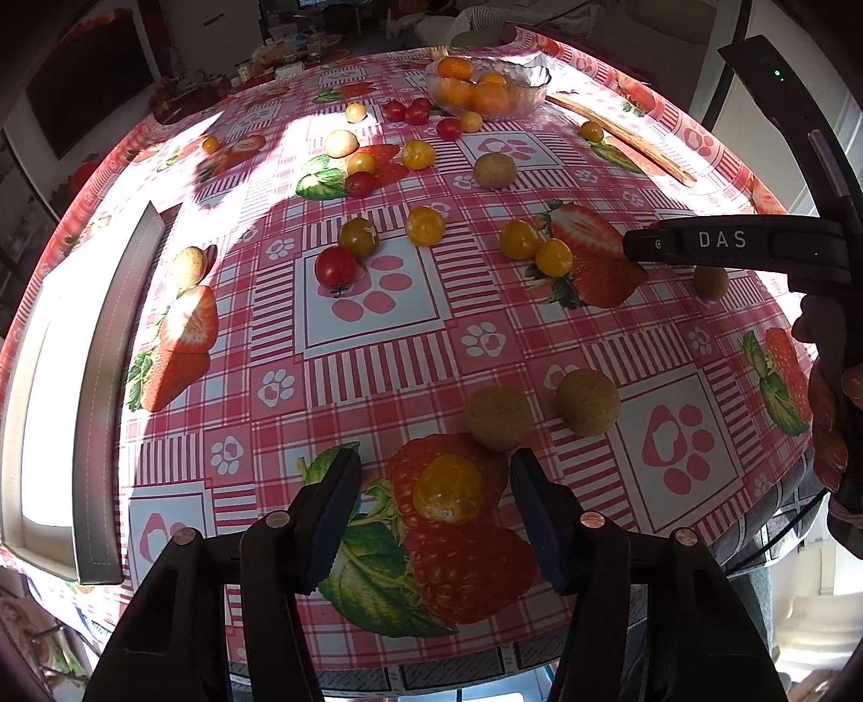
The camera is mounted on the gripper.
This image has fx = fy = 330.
Input: Suppose the rough tan round fruit at 586,398 gets bumped rightward in the photo. Does that move it toward the centre?
Output: no
Input: Sorting objects by depth in ascending order, with depth measured from the camera, which comes first, the yellow tomato at 447,491 or the small round red tomato at 334,264?
Output: the yellow tomato
Input: Should a person facing the camera turn left to look at the rough tan round fruit at 586,398?
Output: yes
Input: If a horizontal line swept down the image from its top edge, which would it touch first, the small round red tomato at 334,264 or the rough tan round fruit at 586,398?
Output: the small round red tomato
